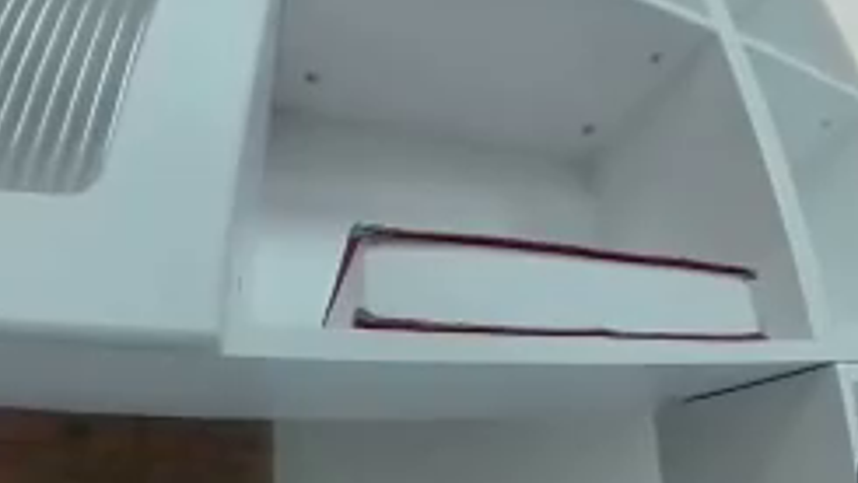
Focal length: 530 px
| the book at <548, 281> width across | 5.2 centimetres |
